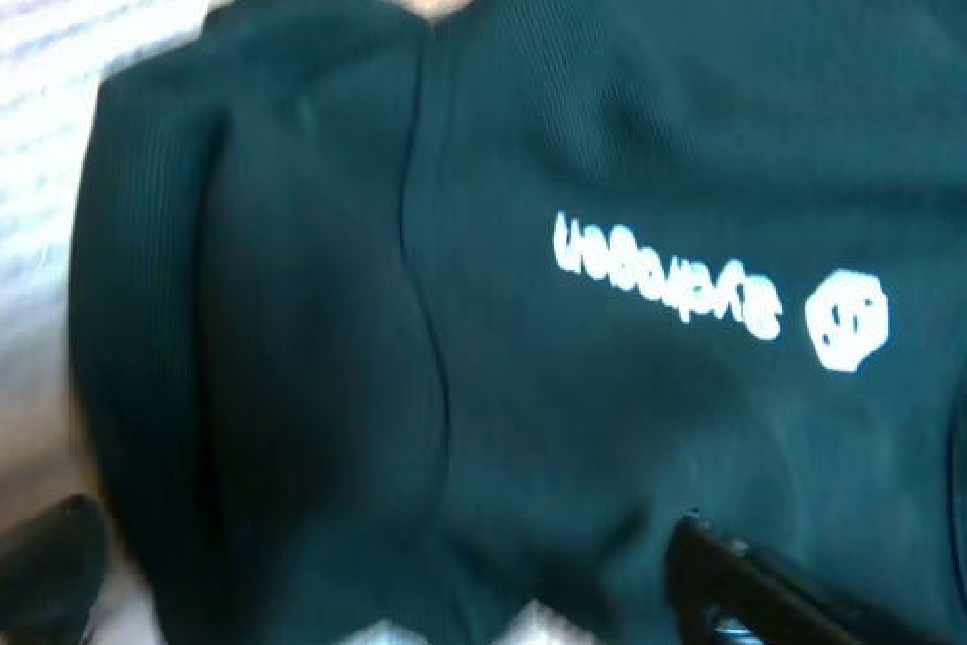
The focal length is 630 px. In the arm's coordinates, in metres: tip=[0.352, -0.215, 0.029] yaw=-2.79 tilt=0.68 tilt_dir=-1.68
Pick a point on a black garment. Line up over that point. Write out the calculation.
Black garment: pixel (425, 385)
Going straight down, the gripper lands at: (341, 504)
Gap right in the picture ~ 0.017 m
Gap up in the picture ~ 0.023 m
Picture right, in the arm's axes = (cos(yaw), sin(yaw)) = (cos(-2.79), sin(-2.79)) = (-0.939, -0.344)
Picture up, in the arm's axes = (-sin(yaw), cos(yaw)) = (0.344, -0.939)
Move = gap right * picture right + gap up * picture up = 0.017 * (-0.939, -0.344) + 0.023 * (0.344, -0.939) = (-0.008, -0.027) m
New position = tip + move = (0.352, -0.215) + (-0.008, -0.027) = (0.344, -0.242) m
Distance to move = sqrt((-0.008)**2 + (-0.027)**2) = 0.028 m
Lined up to begin with (within 0.02 m)? 0.028 >= 0.02, so no
